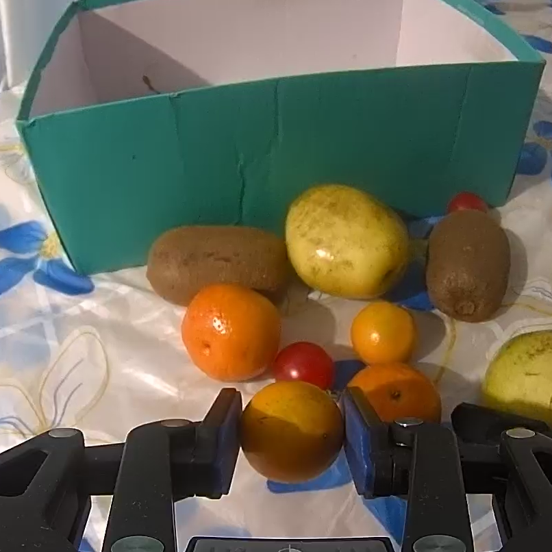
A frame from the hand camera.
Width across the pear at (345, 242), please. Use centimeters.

Around 6.4 centimeters.

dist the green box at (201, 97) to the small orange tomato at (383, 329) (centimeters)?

Around 13.4 centimeters.

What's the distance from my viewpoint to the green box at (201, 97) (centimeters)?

Around 21.9 centimeters.

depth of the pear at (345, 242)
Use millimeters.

Around 237 millimeters.

